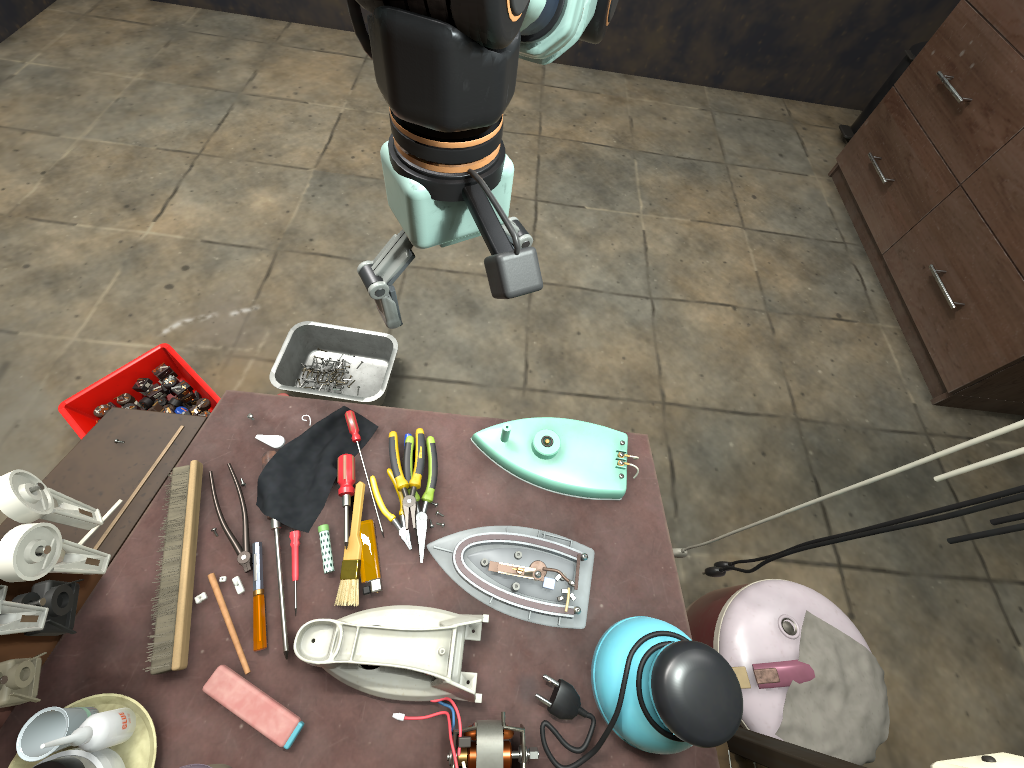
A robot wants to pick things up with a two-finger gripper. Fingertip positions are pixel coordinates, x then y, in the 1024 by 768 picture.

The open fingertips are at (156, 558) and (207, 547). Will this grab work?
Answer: Yes

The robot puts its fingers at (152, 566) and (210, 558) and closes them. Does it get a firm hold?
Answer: Yes

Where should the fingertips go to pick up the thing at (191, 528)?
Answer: [[157, 563], [206, 552]]

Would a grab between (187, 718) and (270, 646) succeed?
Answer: No

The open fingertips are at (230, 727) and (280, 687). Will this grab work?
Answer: Yes

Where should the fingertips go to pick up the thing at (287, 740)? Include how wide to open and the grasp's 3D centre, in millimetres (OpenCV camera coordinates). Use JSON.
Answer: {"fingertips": [[211, 722], [266, 663]], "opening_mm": 63, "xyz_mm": [-279, 315, 456]}

